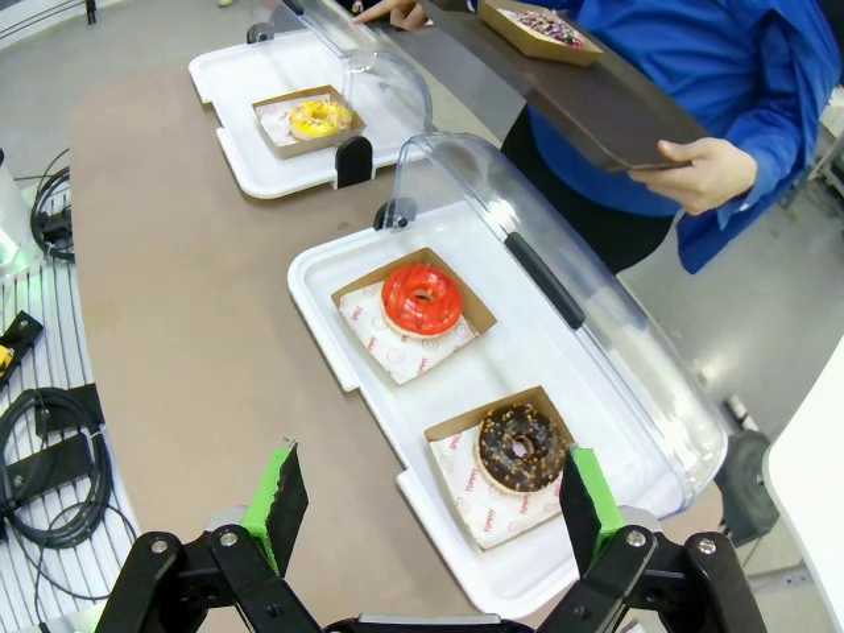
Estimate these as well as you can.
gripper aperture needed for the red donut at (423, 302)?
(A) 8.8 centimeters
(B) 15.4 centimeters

A

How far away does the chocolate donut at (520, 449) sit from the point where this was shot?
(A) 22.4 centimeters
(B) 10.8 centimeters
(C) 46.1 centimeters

C

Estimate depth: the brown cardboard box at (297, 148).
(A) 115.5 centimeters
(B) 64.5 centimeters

B

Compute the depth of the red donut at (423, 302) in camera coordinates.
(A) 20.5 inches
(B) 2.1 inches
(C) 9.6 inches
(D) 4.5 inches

A

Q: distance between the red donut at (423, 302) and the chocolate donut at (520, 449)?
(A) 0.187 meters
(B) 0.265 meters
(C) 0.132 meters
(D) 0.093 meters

A

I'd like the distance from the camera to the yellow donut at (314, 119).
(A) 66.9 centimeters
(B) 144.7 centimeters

A

